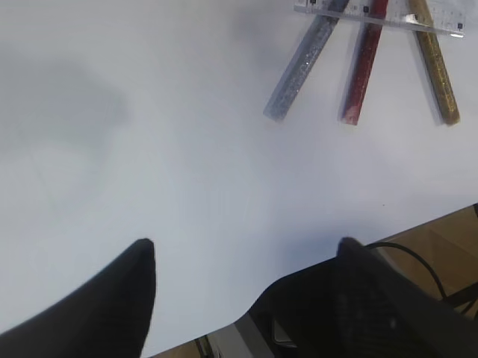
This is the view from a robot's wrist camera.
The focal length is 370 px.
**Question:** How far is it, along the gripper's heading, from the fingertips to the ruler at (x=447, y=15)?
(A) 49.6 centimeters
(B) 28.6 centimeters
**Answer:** B

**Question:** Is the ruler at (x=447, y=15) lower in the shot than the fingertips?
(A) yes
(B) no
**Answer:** B

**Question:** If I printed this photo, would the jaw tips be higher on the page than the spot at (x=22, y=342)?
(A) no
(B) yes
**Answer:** B

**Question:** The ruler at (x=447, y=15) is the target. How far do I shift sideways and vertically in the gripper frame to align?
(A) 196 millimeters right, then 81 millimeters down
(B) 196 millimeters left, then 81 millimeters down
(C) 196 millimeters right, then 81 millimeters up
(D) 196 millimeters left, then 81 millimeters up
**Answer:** C

